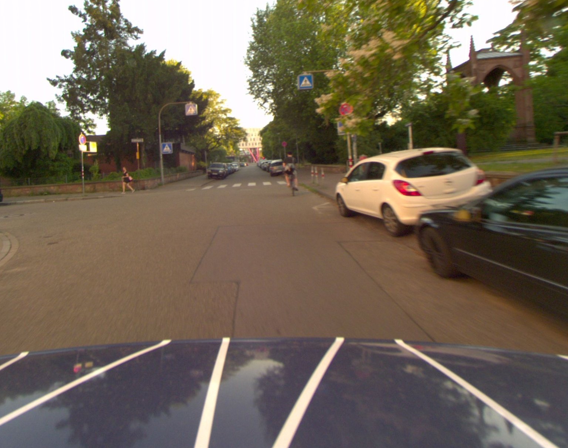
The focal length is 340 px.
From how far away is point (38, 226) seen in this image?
10.1m

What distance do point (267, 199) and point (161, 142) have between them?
19365 mm

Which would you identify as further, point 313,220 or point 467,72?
point 467,72

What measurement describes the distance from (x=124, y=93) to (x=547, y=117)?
5265 centimetres

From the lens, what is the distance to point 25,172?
20974 mm

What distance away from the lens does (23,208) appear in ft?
48.2

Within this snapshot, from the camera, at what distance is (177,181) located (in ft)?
95.5

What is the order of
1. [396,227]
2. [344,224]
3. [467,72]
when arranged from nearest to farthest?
[396,227], [344,224], [467,72]

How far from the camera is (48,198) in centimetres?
1823

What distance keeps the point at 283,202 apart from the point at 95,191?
13894mm

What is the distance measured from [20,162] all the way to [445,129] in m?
31.8

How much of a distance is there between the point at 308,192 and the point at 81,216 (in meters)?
9.96

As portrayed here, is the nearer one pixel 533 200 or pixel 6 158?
pixel 533 200

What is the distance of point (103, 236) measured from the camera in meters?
8.07

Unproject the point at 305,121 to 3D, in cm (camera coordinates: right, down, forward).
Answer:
(201, -1020, 3332)

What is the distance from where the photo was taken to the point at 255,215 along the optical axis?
1032cm

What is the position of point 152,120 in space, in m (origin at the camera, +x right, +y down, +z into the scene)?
(-10.35, -8.01, 24.22)

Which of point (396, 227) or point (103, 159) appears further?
point (103, 159)

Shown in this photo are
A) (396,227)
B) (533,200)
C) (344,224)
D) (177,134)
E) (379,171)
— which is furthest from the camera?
(177,134)

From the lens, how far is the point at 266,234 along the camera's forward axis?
7.82m

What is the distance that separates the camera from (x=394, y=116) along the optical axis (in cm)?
3328

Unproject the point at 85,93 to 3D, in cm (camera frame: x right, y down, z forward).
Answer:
(-1796, -1160, 2658)

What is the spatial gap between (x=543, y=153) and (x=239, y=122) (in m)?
39.7
